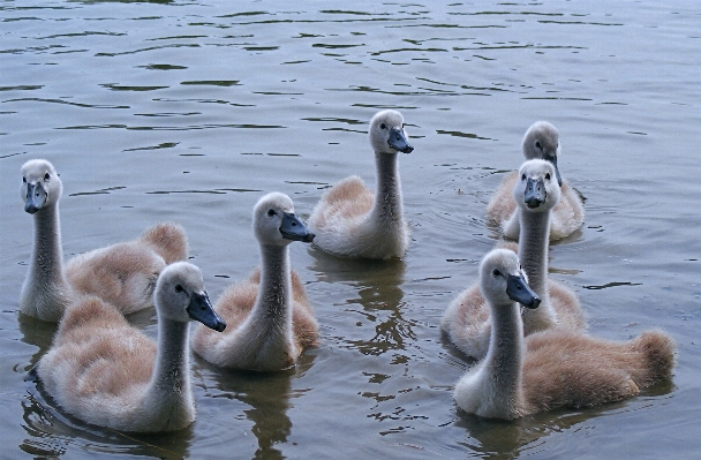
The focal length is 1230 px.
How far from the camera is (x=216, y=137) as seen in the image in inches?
574

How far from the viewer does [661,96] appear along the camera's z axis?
16.5m

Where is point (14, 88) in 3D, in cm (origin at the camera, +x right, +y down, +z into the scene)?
(-447, -189, 1634)

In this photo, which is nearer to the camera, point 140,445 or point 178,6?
point 140,445

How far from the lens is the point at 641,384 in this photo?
27.6ft

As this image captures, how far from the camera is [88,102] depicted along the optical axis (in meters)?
15.9

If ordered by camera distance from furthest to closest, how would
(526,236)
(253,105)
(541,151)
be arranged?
(253,105), (541,151), (526,236)

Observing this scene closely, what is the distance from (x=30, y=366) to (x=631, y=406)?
4228 mm

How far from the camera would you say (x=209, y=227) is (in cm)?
1176

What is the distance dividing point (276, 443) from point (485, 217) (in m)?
4.99

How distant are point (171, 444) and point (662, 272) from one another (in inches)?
193

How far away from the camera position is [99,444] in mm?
7652

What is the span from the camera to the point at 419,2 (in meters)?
22.1

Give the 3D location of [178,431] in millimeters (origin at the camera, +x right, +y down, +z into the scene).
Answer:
(-1100, 1288, 7840)

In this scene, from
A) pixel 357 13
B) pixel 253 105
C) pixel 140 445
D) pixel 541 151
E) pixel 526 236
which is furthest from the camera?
pixel 357 13

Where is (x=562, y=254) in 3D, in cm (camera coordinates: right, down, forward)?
(194, 22, 1127)

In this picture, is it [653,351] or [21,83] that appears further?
[21,83]

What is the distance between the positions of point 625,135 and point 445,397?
730 centimetres

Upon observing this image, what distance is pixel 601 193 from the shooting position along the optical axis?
12805 millimetres

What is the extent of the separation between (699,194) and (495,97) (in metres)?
4.30

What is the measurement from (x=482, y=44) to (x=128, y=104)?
6090mm

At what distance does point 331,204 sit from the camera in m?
11.8
